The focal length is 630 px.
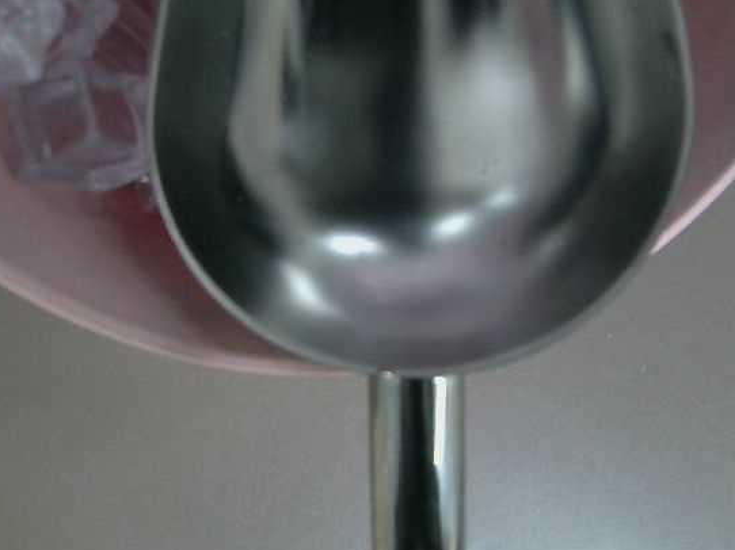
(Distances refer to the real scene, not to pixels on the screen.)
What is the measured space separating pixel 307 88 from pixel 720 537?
0.933 feet

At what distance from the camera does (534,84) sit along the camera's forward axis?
0.416ft

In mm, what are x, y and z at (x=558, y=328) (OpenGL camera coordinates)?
(37, -10, -124)

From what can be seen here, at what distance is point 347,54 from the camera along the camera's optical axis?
12.8 cm

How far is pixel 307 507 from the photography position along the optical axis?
0.241m

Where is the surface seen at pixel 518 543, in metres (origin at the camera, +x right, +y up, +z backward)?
(0.063, -0.112, -0.267)

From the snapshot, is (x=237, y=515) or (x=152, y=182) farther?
(x=237, y=515)

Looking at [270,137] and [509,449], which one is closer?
[270,137]

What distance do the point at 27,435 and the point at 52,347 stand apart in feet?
0.109

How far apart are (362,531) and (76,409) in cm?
11.7

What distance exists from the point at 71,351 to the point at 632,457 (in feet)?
0.728

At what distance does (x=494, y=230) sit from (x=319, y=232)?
0.115ft

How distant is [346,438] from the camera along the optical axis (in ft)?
0.773

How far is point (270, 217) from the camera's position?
0.124 m

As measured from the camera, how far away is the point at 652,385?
10.10 inches

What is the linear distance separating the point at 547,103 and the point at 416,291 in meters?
0.047

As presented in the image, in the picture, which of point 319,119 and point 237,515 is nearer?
point 319,119

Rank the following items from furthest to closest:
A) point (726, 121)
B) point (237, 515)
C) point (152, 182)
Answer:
1. point (237, 515)
2. point (726, 121)
3. point (152, 182)

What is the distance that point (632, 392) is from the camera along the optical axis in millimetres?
255

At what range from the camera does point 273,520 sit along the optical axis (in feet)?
0.787

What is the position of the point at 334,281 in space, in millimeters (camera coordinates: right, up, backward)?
(-7, -1, -123)

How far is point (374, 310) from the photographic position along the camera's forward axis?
0.122 m

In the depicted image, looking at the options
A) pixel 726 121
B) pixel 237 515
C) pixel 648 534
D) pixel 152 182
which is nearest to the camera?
pixel 152 182
